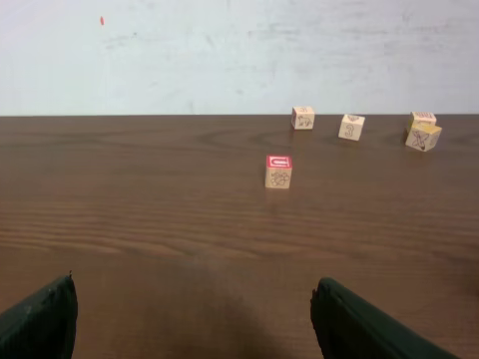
(1) If the block at pixel (277,163) drifted to the right in the image and the small cream-white wooden ladybird cube at pixel (424,134) didn't move, would the two get closer horizontally?
Solution: yes
(2) If the block at pixel (277,163) and the small cream-white wooden ladybird cube at pixel (424,134) were packed into a tray keeping their left-to-right order from the photo, which end would the small cream-white wooden ladybird cube at pixel (424,134) go in, right or left?
Solution: right
